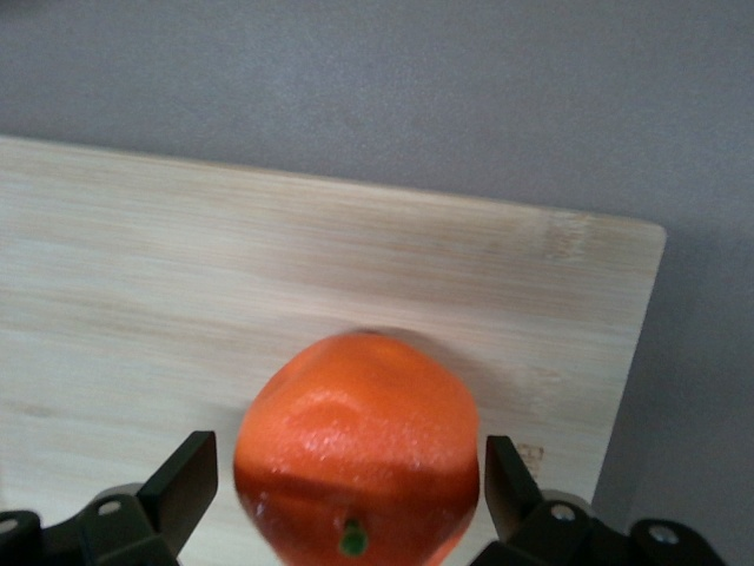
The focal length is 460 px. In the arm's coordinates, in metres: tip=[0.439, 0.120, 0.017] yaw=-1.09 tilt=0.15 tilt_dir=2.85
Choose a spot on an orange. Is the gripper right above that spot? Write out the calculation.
Orange: pixel (357, 465)
Going straight down, the gripper lands at: (352, 460)
Gap right in the image ≈ 0.009 m
Gap up in the image ≈ 0.024 m
Image right, in the arm's axes = (cos(yaw), sin(yaw)) = (cos(-1.09), sin(-1.09)) = (0.462, -0.887)
Image up, in the arm's axes = (-sin(yaw), cos(yaw)) = (0.887, 0.462)
Move = gap right × image right + gap up × image up = 0.009 × (0.462, -0.887) + 0.024 × (0.887, 0.462) = (0.025, 0.003) m
Goal = tip + move = (0.439, 0.120) + (0.025, 0.003) = (0.464, 0.123) m
Length of the move = √(0.025² + 0.003²) = 0.025 m
Lined up (within 0.02 m)? 0.025 ≥ 0.02, so no
